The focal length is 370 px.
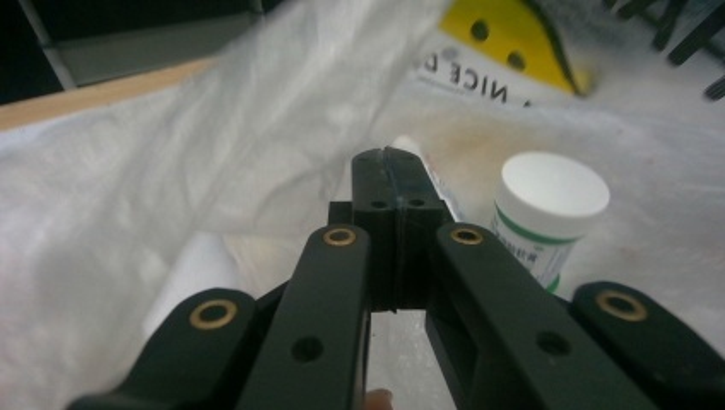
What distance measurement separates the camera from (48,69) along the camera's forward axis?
126.2 cm

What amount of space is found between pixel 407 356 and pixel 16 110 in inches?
15.36

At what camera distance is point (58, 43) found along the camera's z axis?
1227mm

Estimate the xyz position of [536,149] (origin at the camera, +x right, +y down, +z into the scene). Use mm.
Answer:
(121, -40, 260)

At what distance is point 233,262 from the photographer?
0.179 meters

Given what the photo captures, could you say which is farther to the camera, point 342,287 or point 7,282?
point 7,282

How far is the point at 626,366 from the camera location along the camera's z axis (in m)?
0.051

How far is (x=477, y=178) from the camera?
0.233 metres

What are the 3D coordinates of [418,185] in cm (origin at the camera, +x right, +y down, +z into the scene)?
(1.5, -0.6, 10.3)

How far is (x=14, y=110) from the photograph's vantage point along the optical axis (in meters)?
0.320

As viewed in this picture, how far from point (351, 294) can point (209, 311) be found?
2.4 centimetres

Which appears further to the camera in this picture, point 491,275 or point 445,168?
point 445,168

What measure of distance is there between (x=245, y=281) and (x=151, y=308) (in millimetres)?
40

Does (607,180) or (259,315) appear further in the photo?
(607,180)

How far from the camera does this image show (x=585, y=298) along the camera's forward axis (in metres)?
0.061

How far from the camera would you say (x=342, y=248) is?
0.077 metres

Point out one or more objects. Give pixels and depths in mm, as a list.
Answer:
- white-capped green-labelled jar (546, 214): 138 mm

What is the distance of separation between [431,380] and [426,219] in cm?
8.1
